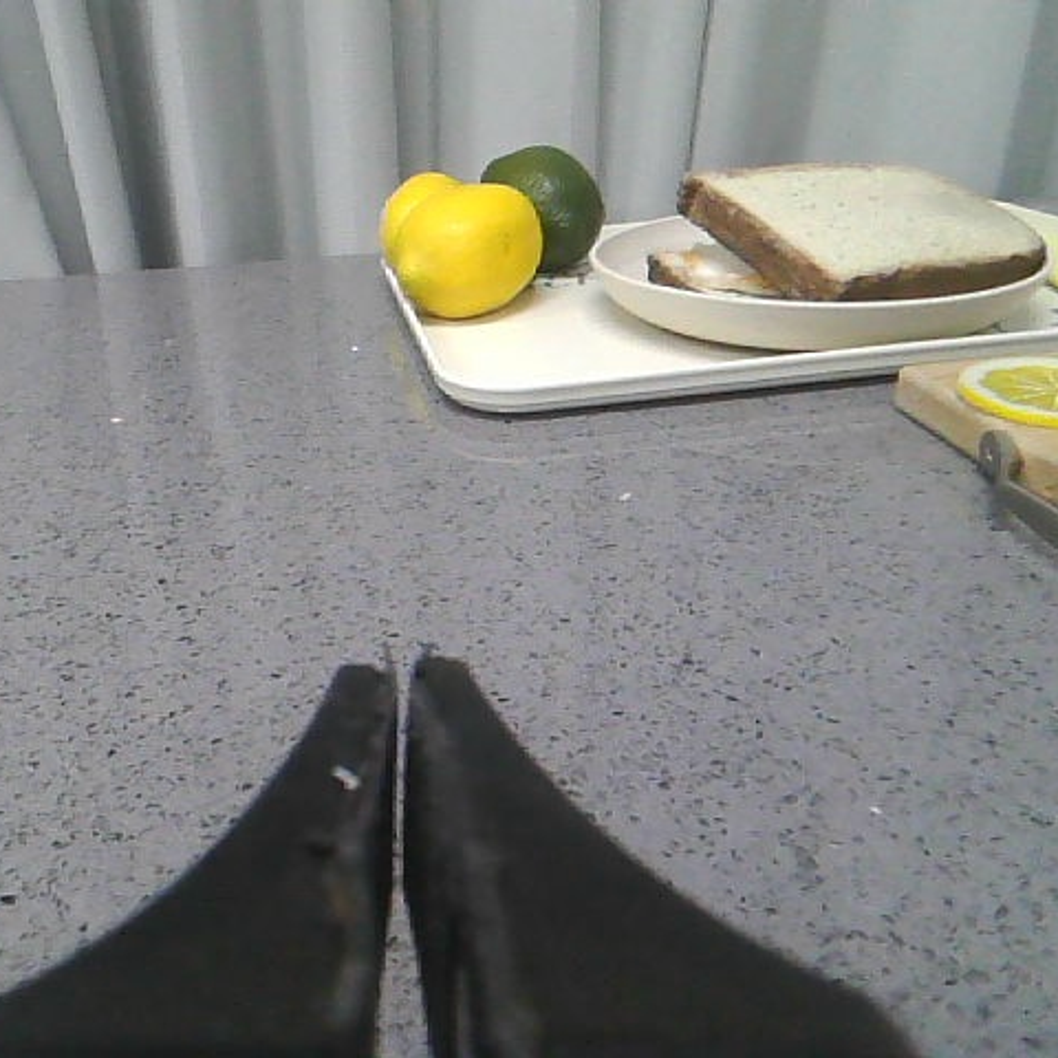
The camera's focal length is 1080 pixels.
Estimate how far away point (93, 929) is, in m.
0.198
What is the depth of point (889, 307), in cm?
41.2
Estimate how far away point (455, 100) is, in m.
0.699
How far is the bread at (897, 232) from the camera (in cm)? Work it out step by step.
Physical size ≈ 14.0 cm
Edges: (708, 232), (1034, 232)
Apparent size = 1034 − 708 = 326 px
Distance from the camera = focal length × physical size ÷ apparent size = 1080 × 14.0 ÷ 326 = 46.4 cm
